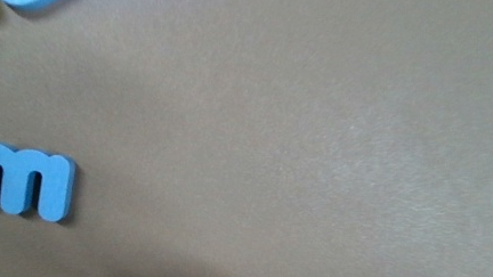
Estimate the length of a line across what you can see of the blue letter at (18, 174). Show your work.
Physical span ≈ 2.3 cm
Opposite edges: (12, 214), (23, 151)
Span in the image = √((23 − 12)² + (214 − 151)²) = 64 px
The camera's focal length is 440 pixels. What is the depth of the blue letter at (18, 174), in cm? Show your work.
Distance = focal length × physical span / span in the image = 440 × 2.3 / 64 = 15.8 cm
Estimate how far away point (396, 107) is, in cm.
16.2
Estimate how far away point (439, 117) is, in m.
0.16
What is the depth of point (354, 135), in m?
0.16
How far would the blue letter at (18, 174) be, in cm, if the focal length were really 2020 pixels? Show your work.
Distance = focal length × physical span / span in the image = 2020 × 2.3 / 64 = 72.6 cm
